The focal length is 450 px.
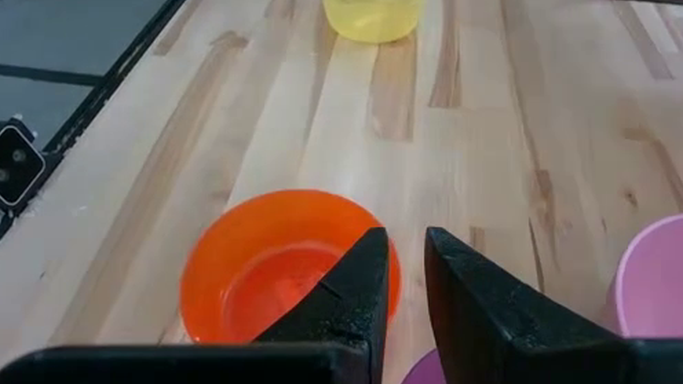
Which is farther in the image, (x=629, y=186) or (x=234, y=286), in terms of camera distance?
(x=629, y=186)

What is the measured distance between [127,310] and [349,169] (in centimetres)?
17.7

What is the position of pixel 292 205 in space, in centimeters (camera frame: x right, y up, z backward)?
(-3.0, -0.8, -28.7)

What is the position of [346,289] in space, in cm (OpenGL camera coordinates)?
(0.1, -1.6, -7.4)

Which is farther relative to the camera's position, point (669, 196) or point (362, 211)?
point (669, 196)

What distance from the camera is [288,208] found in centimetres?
28.8

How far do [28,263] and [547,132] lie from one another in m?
0.402

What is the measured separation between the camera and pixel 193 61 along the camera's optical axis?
1.477 feet

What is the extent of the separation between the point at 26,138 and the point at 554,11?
0.541 metres

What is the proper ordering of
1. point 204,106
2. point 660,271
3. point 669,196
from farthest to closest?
point 204,106, point 669,196, point 660,271

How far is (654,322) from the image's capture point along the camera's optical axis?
0.838 feet

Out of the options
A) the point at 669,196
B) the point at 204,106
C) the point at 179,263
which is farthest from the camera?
the point at 204,106

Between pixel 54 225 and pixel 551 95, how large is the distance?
42.4 cm

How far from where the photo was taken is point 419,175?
0.350m

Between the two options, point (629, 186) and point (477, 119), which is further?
point (477, 119)

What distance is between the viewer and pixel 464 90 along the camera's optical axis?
0.418m

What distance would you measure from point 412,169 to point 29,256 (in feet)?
0.890

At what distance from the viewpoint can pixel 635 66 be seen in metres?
0.442

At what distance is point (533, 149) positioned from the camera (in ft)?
1.201

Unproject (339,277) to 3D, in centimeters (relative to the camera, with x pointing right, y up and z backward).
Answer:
(0.0, -1.5, -7.9)

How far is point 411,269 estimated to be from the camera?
0.298m

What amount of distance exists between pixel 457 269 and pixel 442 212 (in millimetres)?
250

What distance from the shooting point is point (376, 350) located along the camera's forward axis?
2.65 inches
